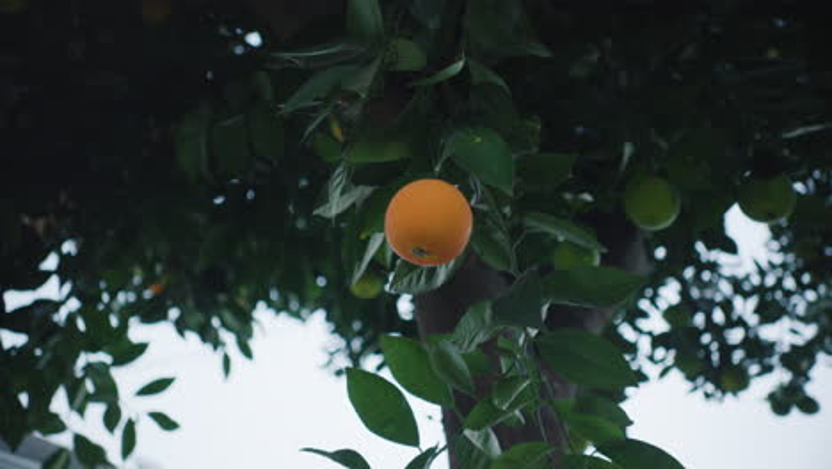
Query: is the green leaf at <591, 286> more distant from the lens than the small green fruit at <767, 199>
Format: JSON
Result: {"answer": false}
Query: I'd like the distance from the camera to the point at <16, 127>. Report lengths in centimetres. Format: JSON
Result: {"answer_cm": 147.6}
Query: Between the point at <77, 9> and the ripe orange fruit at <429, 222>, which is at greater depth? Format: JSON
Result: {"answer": "point at <77, 9>"}
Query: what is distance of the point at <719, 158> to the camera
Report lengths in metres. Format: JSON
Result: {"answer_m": 1.129}
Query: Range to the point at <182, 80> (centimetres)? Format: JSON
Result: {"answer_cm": 152.8}
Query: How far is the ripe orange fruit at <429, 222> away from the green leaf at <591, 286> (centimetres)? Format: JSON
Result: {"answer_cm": 13.3}
